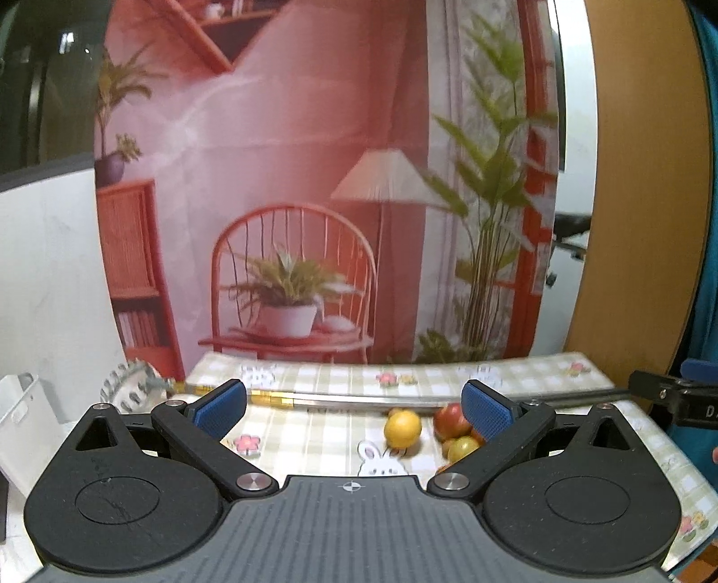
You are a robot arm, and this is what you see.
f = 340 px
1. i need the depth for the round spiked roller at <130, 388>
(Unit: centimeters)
~56.2 cm
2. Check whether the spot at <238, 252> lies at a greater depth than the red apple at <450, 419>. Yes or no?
Yes
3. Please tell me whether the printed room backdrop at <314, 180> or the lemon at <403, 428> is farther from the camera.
The printed room backdrop
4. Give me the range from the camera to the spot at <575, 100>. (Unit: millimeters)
~1027 mm
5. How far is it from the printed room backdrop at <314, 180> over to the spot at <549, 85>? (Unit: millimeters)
~697 mm
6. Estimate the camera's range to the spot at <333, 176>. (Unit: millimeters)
~719 mm
